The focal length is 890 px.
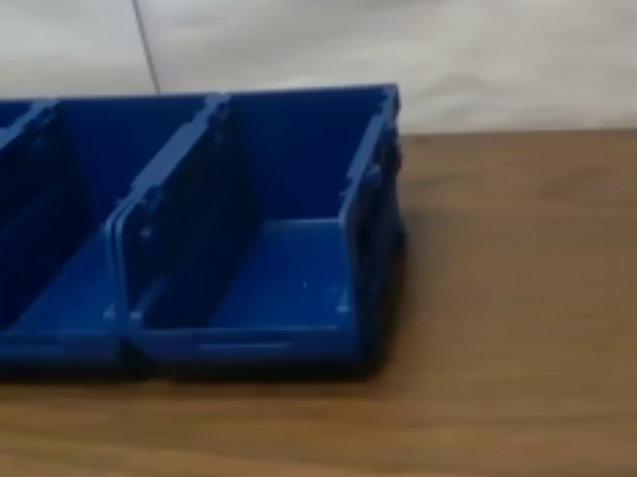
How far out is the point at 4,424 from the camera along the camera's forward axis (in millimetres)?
407

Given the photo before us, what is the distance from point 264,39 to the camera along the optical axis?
1.866 feet

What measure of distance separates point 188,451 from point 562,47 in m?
0.316

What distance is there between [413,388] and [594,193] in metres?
0.198

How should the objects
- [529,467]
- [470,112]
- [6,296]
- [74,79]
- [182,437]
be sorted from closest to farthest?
[529,467] → [182,437] → [6,296] → [470,112] → [74,79]

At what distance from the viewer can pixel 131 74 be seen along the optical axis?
1.994ft

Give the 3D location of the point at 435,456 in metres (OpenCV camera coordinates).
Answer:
(0.046, 0.085, 0.344)

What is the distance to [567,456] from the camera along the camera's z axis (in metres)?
0.331

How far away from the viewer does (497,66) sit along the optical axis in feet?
1.751

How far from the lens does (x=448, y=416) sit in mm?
363

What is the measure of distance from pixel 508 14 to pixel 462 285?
0.575ft

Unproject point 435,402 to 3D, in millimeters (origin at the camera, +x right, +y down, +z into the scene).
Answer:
(50, 70, 373)

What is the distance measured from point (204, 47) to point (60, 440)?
0.926 feet

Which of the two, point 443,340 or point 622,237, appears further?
point 622,237

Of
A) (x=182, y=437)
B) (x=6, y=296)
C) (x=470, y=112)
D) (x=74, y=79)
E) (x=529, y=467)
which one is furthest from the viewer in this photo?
(x=74, y=79)

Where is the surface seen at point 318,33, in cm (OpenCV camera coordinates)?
(0.3, -12.5, 55.7)

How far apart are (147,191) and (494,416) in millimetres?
170

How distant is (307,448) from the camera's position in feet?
1.185

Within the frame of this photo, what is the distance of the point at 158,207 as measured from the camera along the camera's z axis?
392 millimetres

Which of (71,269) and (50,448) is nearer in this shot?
(50,448)

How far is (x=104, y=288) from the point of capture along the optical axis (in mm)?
475

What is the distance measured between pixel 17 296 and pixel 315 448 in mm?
184

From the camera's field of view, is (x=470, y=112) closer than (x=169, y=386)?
No
